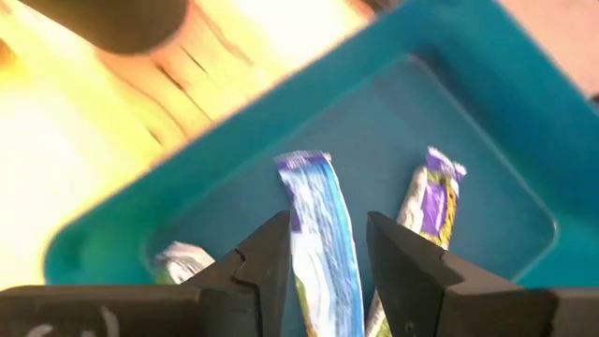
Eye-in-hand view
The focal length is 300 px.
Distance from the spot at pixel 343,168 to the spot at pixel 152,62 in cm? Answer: 15.5
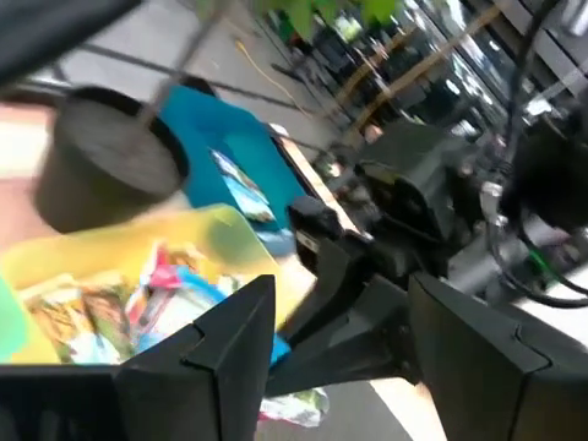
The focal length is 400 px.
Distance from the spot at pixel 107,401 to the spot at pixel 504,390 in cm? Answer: 5.8
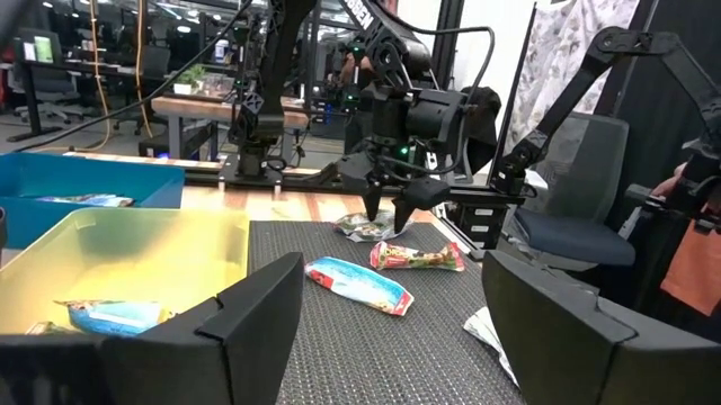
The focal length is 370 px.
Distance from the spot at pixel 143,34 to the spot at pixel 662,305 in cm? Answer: 448.0
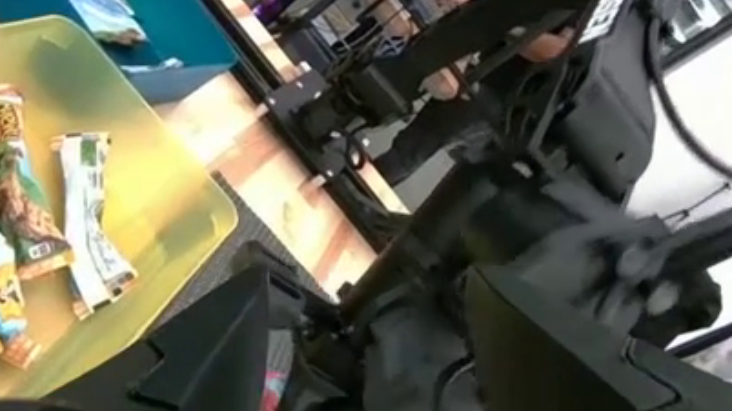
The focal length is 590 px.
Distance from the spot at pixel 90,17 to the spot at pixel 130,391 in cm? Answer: 49.5
